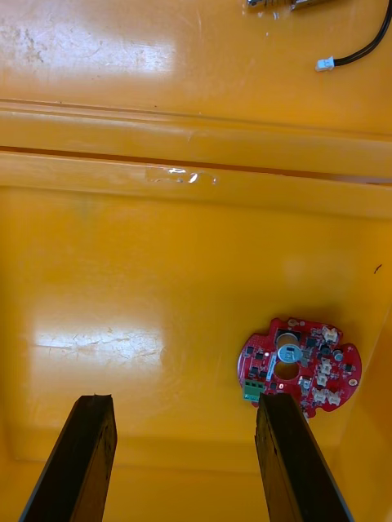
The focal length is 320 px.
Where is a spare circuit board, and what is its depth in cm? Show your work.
Position in the image: (300, 367)
Opposite edges: (239, 354), (359, 381)
Size in pixels = √((359 − 239)² + (381 − 354)²) = 123 px
Actual size ≈ 9.2 cm
Depth = focal length × actual size / size in pixels = 320 × 9.2 / 123 = 23.9 cm
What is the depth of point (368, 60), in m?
0.179
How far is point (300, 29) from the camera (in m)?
0.174
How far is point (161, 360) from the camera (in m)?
0.256
